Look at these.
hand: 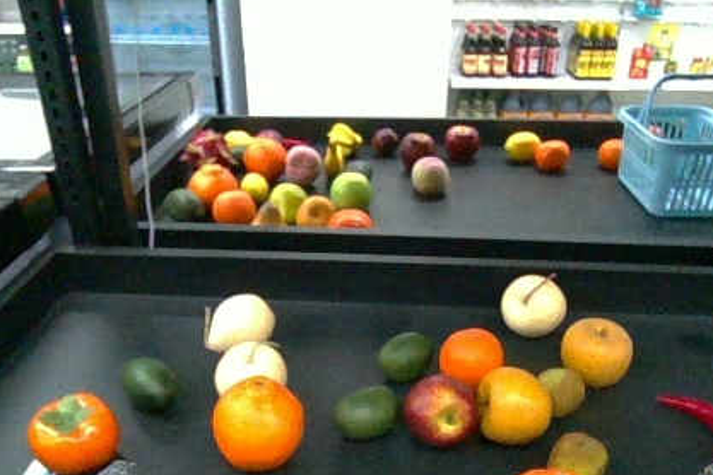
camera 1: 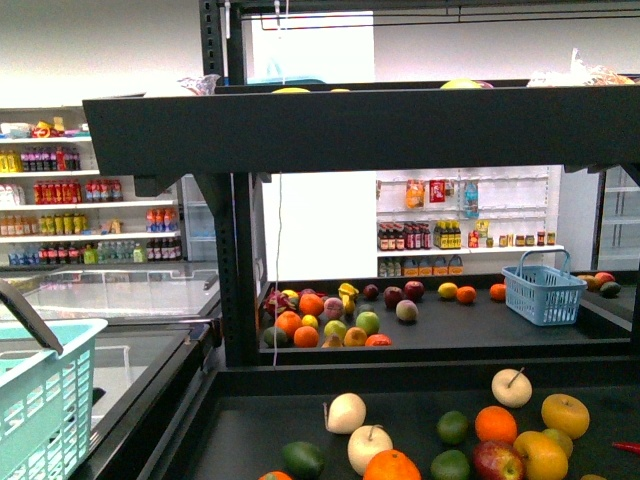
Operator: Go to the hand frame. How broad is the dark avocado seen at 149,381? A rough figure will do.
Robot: 8 centimetres
